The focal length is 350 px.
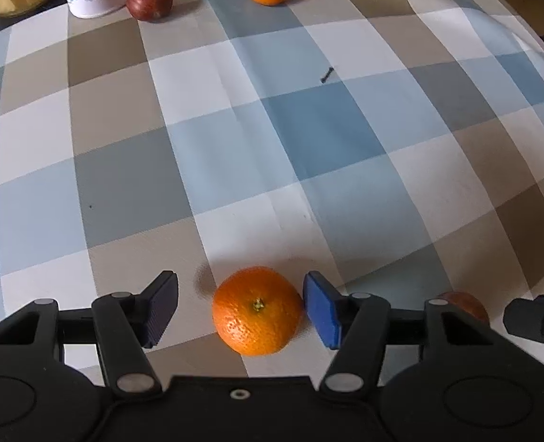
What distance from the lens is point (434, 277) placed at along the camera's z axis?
7.59 inches

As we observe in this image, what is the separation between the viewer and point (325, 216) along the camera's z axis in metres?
0.199

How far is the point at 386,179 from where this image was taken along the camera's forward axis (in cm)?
21.2

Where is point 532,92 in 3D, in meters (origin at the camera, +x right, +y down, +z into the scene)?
(0.266, -0.121, 0.267)

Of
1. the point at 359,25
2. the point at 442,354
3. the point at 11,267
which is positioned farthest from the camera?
the point at 359,25

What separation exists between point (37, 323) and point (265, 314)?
0.302 feet

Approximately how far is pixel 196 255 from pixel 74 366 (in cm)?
9.1

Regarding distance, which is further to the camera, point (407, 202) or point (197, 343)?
point (407, 202)

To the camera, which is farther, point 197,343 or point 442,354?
point 197,343

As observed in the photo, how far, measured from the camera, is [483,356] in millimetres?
65

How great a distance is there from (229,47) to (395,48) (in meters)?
0.138

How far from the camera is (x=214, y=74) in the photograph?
8.98 inches

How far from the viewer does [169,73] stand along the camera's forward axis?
0.740 feet

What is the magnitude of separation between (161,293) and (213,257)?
0.212 ft

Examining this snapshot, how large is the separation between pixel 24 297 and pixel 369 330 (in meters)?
0.184

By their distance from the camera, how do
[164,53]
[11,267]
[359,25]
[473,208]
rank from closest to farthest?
[11,267]
[473,208]
[164,53]
[359,25]

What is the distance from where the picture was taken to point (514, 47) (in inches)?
11.33

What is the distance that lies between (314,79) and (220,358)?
19.0cm

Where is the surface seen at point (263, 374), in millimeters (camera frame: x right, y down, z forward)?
(-3, 77, 167)

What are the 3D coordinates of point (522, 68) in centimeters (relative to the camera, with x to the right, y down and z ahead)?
(26.9, -15.2, 27.9)

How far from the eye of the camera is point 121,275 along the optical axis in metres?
0.176

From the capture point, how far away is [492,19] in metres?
0.296

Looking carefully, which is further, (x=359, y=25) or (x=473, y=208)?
(x=359, y=25)
